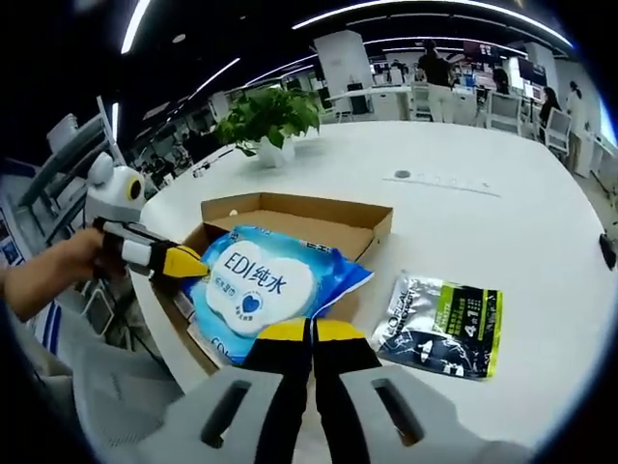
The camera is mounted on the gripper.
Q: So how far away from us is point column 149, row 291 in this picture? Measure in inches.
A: Approximately 15 inches.
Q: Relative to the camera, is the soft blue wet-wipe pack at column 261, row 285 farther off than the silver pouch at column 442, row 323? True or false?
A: False.
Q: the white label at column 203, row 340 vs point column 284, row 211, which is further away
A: Point column 284, row 211.
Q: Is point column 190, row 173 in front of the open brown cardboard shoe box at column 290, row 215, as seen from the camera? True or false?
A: False.
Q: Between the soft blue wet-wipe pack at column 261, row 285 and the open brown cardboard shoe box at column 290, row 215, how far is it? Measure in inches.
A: Approximately 10 inches.
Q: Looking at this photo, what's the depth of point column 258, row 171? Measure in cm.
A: Approximately 74 centimetres.
